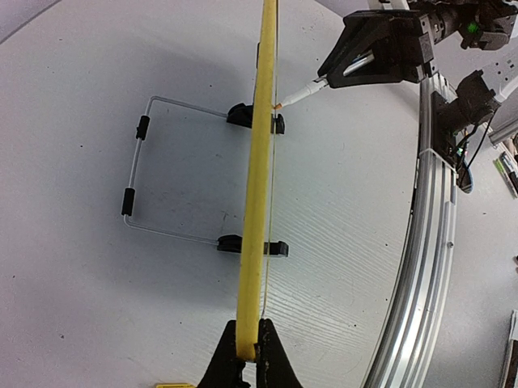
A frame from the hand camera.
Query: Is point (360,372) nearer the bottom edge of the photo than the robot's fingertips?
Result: yes
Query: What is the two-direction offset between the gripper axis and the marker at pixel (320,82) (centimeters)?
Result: right: 6.0, up: 7.4
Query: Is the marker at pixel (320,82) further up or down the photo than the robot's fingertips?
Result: up
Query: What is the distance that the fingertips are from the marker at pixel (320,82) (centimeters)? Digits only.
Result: 20.6
